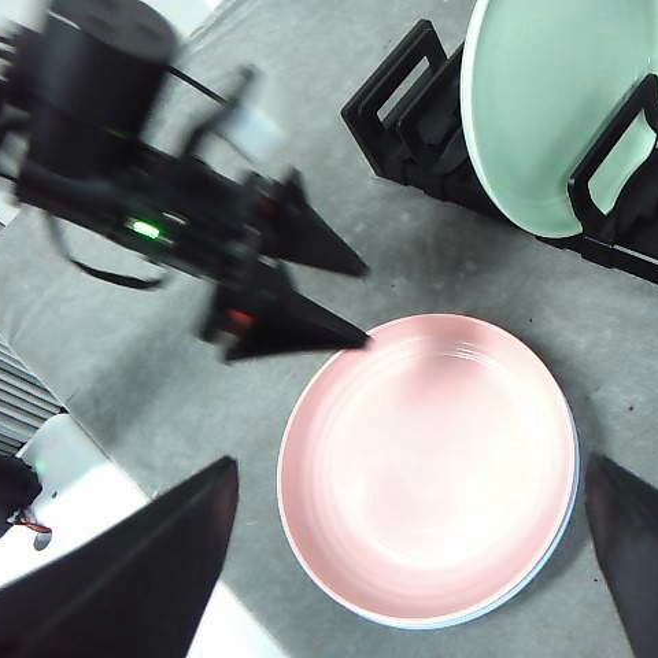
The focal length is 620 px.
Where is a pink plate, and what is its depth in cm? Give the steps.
Pixel: (429, 459)
Edge pixels: (317, 582), (539, 360)
Span in pixels = √((539 - 317)² + (582 - 360)²) = 314 px
Physical span ≈ 19.6 cm
Distance = focal length · physical span / span in pixels = 620 · 19.6 / 314 = 38.7 cm
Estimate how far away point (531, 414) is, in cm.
39.6
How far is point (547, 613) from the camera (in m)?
0.359
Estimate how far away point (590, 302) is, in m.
0.444
